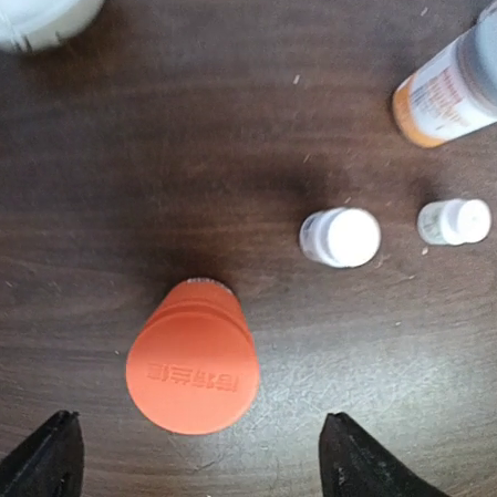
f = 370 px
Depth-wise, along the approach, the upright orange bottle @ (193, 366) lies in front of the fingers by 4 centimetres.
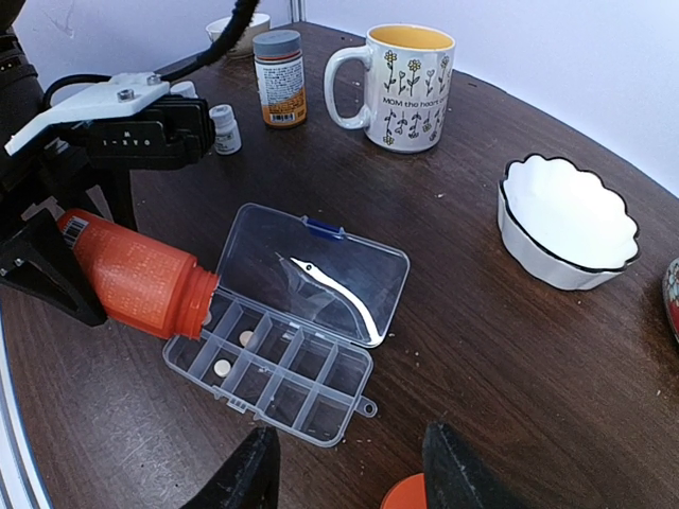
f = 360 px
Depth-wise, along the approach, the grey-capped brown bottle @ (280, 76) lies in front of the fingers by 33 centimetres.
